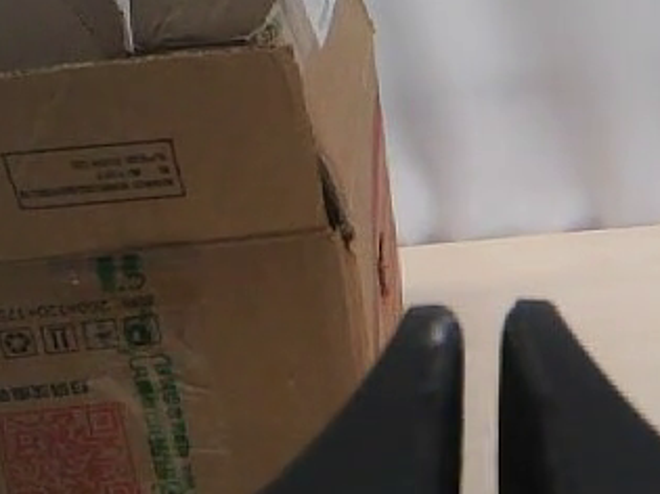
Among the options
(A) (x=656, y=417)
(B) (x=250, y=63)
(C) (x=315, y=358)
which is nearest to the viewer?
(B) (x=250, y=63)

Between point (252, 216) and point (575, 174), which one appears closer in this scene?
point (252, 216)

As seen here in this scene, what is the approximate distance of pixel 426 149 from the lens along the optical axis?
681 mm

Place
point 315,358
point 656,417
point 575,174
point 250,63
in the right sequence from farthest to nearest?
point 575,174, point 656,417, point 315,358, point 250,63

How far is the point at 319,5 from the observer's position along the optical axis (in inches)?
14.59

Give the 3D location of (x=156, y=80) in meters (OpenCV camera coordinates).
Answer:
(-0.047, -0.045, 0.284)

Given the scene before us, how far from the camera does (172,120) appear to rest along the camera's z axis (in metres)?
0.29

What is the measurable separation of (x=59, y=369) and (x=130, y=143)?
0.09 metres

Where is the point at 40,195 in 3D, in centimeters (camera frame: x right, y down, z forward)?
(-8.3, -1.5, 31.1)

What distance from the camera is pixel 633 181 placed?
0.68m

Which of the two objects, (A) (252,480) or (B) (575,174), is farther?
(B) (575,174)

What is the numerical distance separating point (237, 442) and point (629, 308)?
319 millimetres

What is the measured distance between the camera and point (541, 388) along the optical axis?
0.09 metres

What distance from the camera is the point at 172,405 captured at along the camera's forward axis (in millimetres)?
349

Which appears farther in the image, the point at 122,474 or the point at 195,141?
the point at 122,474

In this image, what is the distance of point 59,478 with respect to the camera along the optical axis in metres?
0.37

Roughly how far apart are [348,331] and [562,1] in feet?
1.22

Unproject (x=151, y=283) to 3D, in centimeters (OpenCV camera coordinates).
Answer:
(-5.4, 1.1, 32.8)

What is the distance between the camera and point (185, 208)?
1.019 feet

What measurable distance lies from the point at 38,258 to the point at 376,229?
152 mm

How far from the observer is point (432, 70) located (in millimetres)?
655

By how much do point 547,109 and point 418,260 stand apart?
13.4 centimetres

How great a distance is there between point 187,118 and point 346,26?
0.17 metres
